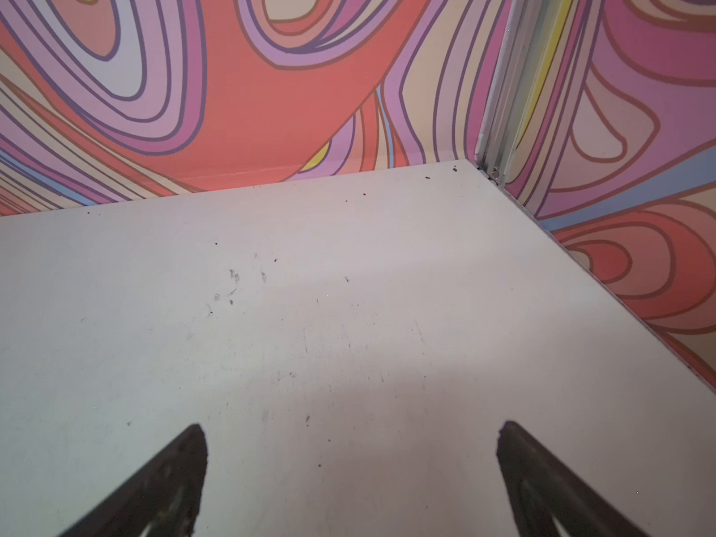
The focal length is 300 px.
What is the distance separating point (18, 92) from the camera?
1.001 feet

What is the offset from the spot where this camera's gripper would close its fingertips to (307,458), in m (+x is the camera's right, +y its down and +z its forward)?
(-0.027, 0.047, 0.070)

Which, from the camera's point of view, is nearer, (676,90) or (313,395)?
(313,395)

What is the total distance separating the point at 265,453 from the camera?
0.549 ft

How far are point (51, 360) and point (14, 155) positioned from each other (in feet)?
0.932

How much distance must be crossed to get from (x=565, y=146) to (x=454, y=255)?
19.2 centimetres

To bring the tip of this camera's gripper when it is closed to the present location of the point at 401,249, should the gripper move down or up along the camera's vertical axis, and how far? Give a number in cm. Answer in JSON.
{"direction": "up", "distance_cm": 6.7}

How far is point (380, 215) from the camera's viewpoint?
33.2 cm

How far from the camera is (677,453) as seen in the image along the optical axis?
0.546 ft

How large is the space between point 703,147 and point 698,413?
0.170 metres

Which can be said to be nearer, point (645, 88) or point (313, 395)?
point (313, 395)

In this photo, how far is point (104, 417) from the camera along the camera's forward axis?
0.181 m

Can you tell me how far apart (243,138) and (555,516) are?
411 mm

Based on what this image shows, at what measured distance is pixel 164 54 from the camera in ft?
1.017

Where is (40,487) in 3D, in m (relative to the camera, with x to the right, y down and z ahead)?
(-0.167, 0.108, 0.156)

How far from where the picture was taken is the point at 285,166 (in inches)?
15.88

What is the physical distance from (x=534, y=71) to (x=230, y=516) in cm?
49.1

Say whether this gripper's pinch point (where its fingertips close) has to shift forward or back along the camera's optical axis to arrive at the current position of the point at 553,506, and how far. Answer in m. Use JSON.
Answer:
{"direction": "back", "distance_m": 0.020}

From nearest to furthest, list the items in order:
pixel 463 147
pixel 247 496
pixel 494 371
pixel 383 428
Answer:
pixel 247 496, pixel 383 428, pixel 494 371, pixel 463 147

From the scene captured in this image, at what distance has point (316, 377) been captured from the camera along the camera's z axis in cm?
19.8

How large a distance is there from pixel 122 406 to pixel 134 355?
0.036m

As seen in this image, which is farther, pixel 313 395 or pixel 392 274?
pixel 392 274

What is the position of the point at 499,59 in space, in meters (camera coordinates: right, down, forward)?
(0.176, -0.242, 0.376)

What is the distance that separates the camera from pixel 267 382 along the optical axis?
7.73 inches

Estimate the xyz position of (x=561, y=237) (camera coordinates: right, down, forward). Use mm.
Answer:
(235, -34, 350)

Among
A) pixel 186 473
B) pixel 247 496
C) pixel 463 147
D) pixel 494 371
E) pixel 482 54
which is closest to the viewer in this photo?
pixel 186 473

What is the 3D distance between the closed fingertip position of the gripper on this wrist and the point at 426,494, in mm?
89
